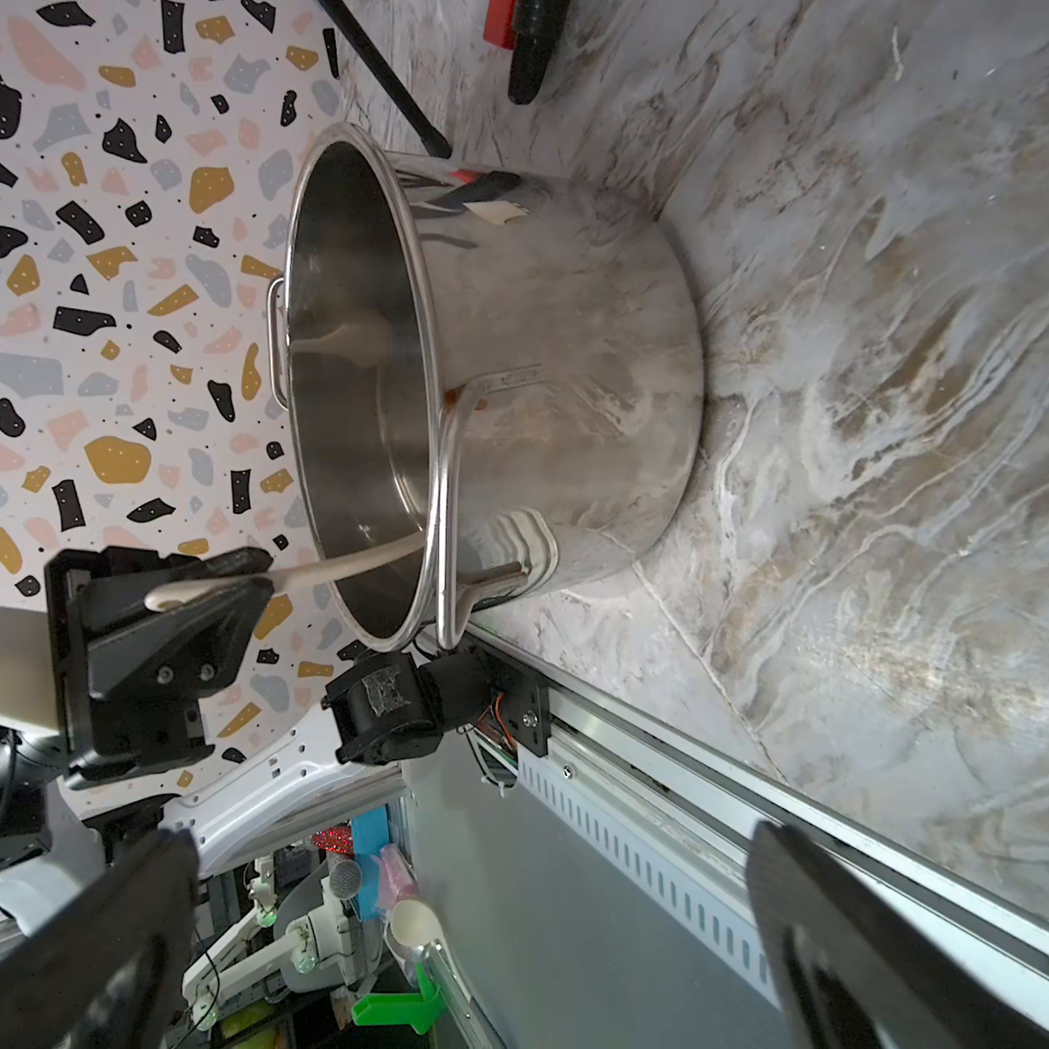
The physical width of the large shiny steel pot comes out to 21.0 centimeters.
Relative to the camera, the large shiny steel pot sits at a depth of 23.9 centimeters.
